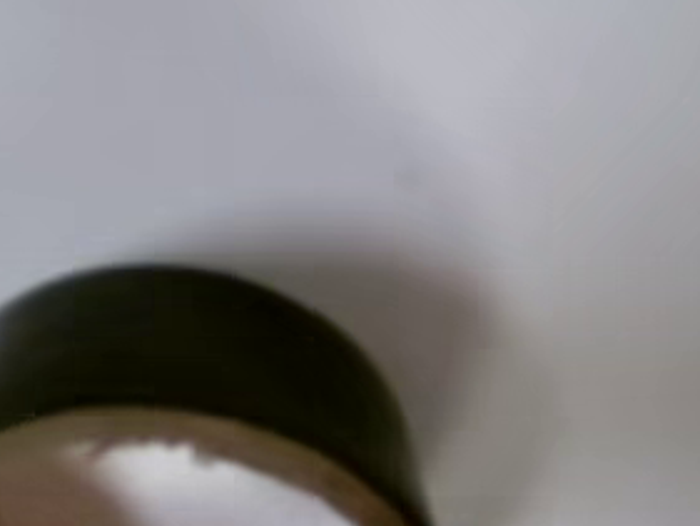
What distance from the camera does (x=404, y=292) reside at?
7.3 cm

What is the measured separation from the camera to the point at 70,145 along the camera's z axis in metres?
0.06

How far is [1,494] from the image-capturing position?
0.08m

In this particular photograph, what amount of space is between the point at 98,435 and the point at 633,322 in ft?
0.16

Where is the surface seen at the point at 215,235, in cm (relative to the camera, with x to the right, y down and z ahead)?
(-1.1, -0.2, 6.9)

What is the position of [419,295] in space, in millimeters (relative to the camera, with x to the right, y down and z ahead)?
(6, 3, 73)

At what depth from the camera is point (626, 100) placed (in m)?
0.07

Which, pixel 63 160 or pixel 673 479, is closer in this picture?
pixel 63 160

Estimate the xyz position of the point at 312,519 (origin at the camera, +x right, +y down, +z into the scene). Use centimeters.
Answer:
(-0.4, 2.6, 8.4)

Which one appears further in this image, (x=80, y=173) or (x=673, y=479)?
(x=673, y=479)

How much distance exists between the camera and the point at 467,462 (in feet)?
0.27

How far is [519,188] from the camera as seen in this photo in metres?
0.07

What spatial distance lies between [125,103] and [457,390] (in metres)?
0.04

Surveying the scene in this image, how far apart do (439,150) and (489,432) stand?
28 mm

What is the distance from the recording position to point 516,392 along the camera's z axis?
0.259 feet

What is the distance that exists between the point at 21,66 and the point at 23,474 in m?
0.04

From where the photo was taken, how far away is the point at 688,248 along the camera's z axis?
0.244ft

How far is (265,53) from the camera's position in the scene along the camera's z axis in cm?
6.3
